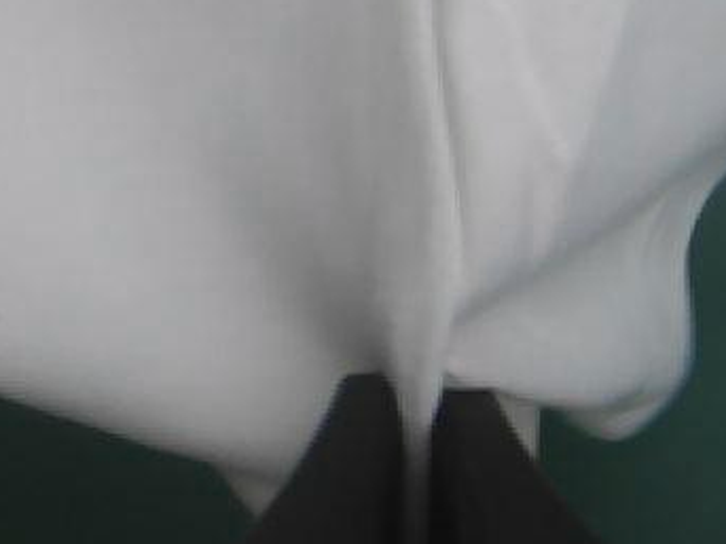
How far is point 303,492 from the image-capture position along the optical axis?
93 millimetres

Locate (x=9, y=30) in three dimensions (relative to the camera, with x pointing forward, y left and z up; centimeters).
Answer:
(21.5, 7.3, 5.0)

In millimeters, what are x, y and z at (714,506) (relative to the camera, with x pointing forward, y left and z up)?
(227, -75, -50)

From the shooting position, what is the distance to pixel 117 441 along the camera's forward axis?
0.806ft

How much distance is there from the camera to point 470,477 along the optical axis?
95 millimetres

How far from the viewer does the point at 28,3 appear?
0.22 meters

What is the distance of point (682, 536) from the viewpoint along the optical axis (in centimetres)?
22.9

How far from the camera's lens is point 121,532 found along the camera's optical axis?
0.25 meters

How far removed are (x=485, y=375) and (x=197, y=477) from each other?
86 millimetres

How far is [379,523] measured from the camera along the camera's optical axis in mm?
91

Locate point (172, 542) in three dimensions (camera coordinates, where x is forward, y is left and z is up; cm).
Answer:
(24.6, 4.3, -6.1)

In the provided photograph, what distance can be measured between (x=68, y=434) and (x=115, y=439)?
12 millimetres

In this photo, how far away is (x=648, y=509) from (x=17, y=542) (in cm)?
14.4

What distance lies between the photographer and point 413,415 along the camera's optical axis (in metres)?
0.11

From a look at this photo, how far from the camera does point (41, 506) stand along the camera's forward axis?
252 mm
